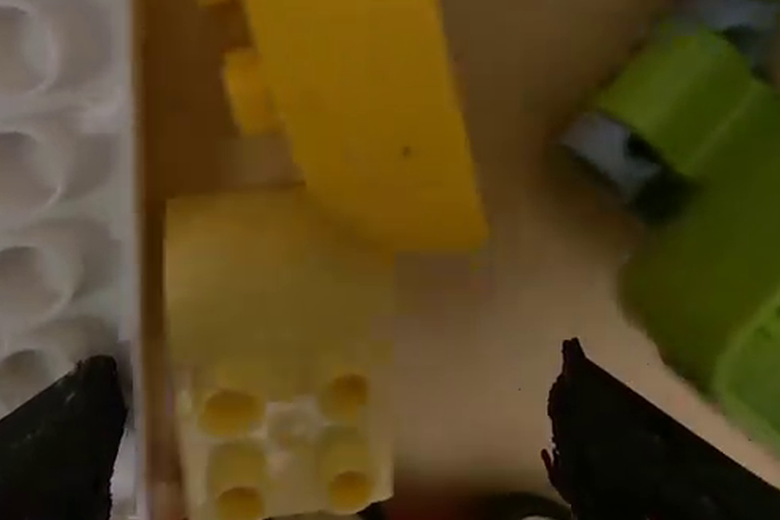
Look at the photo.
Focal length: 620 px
Splitting the picture with one vertical line so the pale yellow block located at x=277, y=293 and the green vehicle land on different sides, which side gets the green vehicle: left or right?
right
If one person said the pale yellow block located at x=277, y=293 is left of the green vehicle and another said the green vehicle is left of the pale yellow block located at x=277, y=293, which claim would be wrong, the second claim or the first claim?
the second claim
